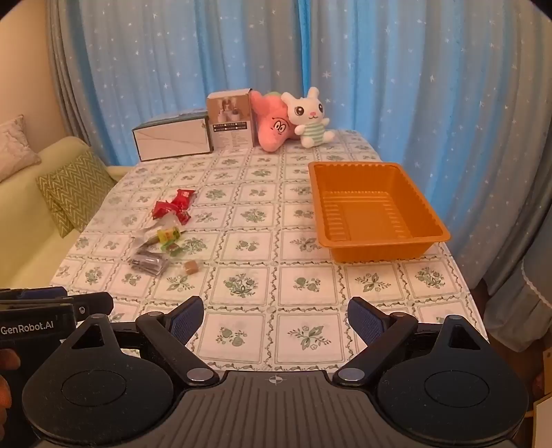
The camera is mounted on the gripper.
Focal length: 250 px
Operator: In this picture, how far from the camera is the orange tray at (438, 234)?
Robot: 35.7 centimeters
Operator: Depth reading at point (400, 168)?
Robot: 51.5 centimeters
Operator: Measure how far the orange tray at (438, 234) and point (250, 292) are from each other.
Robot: 31.3 centimeters
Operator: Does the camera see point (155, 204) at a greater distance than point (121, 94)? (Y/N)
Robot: N
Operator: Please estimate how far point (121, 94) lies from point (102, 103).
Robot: 15.9 centimeters
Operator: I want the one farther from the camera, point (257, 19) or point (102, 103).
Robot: point (102, 103)
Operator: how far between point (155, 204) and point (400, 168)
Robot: 58.2 centimeters
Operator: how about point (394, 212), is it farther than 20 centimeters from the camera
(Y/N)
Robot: Y
